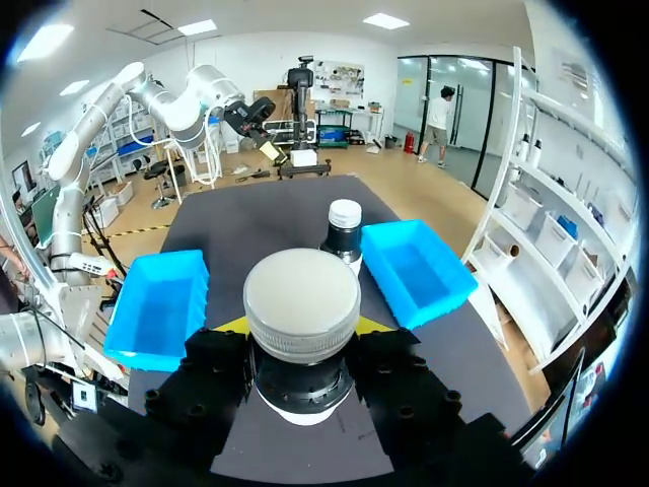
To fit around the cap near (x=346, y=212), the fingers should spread 3.9 centimeters.
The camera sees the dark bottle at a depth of 27.2 centimeters.
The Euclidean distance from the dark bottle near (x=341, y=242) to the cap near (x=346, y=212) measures 4.2 centimeters.
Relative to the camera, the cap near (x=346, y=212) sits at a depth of 25.2 centimeters.
